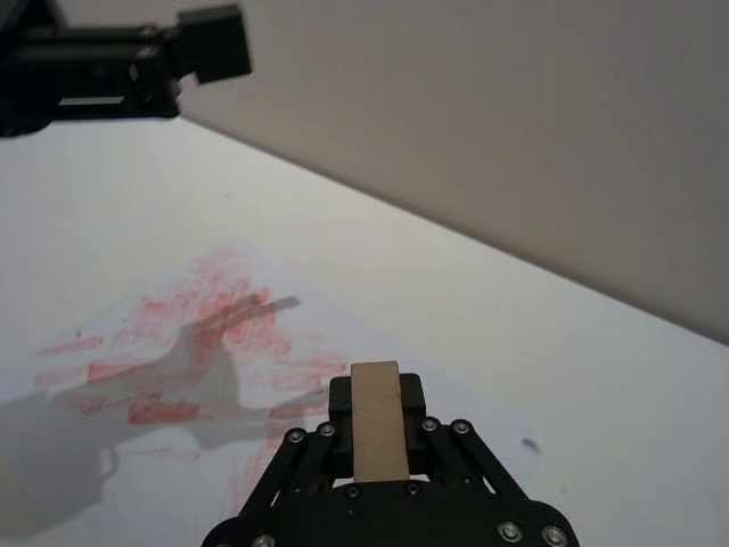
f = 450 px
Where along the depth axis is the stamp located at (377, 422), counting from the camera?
approximately 15.1 centimeters
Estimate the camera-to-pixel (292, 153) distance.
approximately 52.1 centimeters
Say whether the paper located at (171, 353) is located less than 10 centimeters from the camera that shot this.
no
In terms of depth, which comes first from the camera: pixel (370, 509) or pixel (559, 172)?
pixel (370, 509)
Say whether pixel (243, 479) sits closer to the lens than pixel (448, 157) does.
yes
